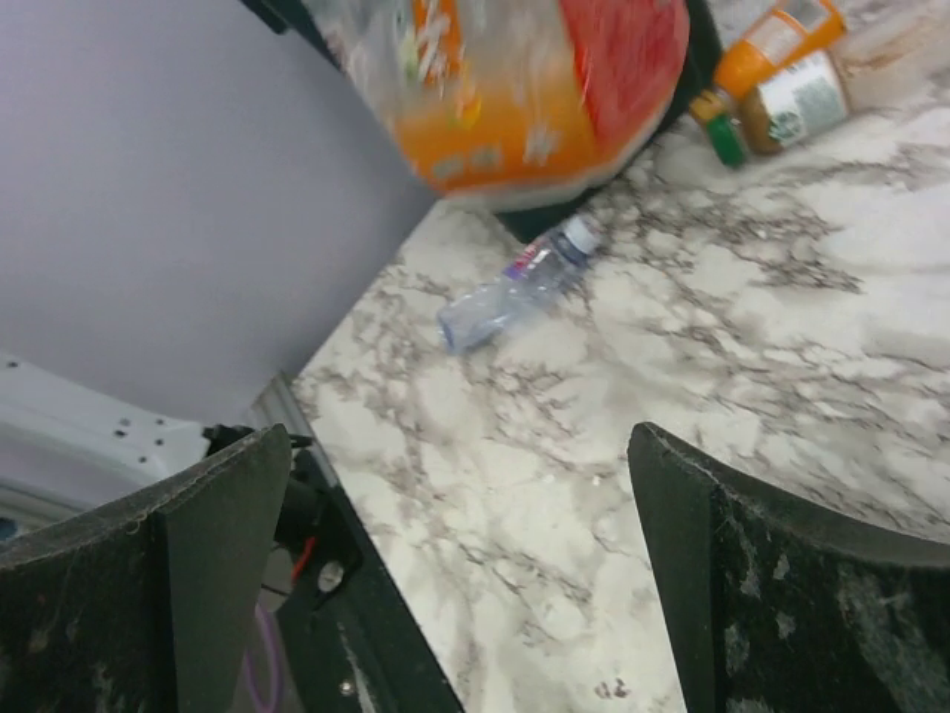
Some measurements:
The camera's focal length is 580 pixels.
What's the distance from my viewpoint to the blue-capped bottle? The blue-capped bottle is at a depth of 53.1 cm.
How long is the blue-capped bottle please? The physical length of the blue-capped bottle comes to roughly 17.4 cm.
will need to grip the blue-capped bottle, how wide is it From the image, the width of the blue-capped bottle is estimated at 5.1 cm.
